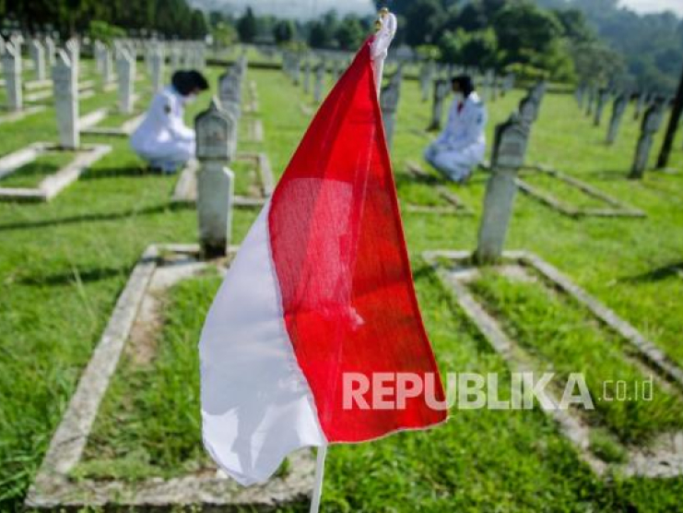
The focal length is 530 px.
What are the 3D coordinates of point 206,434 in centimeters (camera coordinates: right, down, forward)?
(-39, 51, 152)

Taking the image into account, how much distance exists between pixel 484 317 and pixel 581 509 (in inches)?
66.1

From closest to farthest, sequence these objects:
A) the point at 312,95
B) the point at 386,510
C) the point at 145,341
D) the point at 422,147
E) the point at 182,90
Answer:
the point at 386,510 < the point at 145,341 < the point at 182,90 < the point at 422,147 < the point at 312,95

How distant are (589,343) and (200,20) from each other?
200 feet

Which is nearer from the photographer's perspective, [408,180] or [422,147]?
[408,180]

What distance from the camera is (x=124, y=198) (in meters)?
6.03

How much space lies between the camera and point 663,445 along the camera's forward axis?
2.90 metres

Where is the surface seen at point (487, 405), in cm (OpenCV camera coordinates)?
(84, 86, 307)

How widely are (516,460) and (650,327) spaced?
2.17 m

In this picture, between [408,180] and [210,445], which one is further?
[408,180]

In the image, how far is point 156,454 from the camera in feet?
8.17

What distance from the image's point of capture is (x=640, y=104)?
20.7 meters

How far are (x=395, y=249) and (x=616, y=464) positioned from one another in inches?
79.0

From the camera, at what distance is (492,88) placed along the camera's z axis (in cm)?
2542

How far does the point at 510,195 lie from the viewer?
4853 mm

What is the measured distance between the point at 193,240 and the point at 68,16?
30.6 m

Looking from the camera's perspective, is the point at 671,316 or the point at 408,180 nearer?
the point at 671,316

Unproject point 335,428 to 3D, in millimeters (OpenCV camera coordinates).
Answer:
(-16, 488, 1503)

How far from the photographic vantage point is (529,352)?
11.9 feet

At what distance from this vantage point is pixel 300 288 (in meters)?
1.54

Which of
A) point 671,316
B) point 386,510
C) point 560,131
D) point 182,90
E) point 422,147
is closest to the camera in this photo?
point 386,510

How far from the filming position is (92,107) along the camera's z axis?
41.7ft

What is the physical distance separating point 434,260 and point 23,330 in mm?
3306
